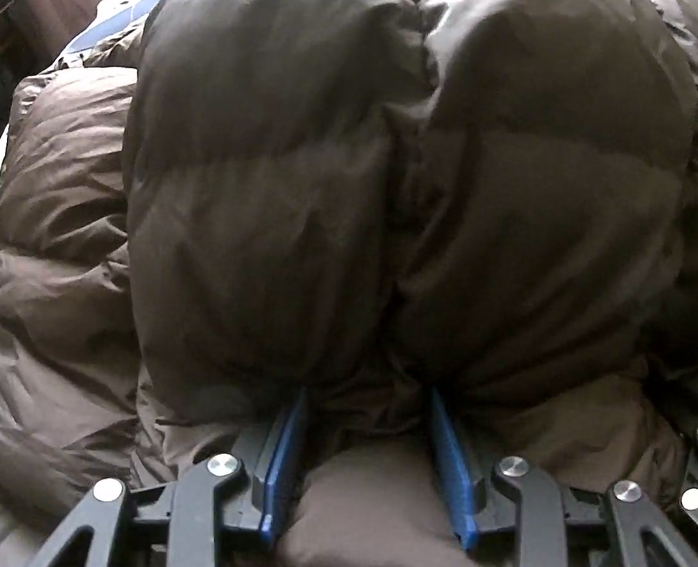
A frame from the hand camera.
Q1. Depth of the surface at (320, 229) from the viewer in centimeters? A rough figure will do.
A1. Approximately 8 cm

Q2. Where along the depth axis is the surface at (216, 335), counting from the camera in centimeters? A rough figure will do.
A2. Approximately 9 cm

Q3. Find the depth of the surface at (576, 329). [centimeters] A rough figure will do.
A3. Approximately 8 cm

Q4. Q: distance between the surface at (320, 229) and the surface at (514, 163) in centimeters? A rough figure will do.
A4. Approximately 4 cm

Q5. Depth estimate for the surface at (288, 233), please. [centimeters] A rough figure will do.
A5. Approximately 8 cm

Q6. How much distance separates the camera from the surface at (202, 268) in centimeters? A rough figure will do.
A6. Approximately 9 cm

